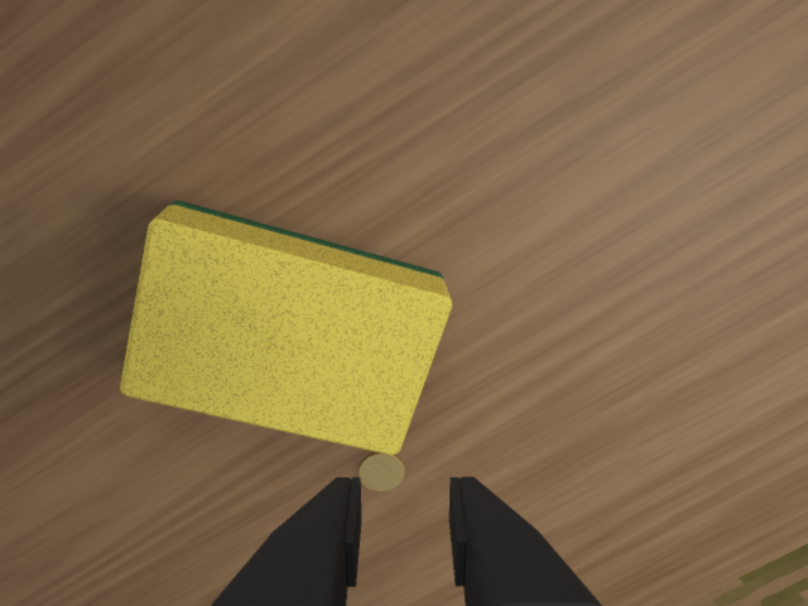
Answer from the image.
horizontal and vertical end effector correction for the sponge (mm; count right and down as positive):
(-44, -15)
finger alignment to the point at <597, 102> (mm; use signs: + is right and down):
(71, -89)
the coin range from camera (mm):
295
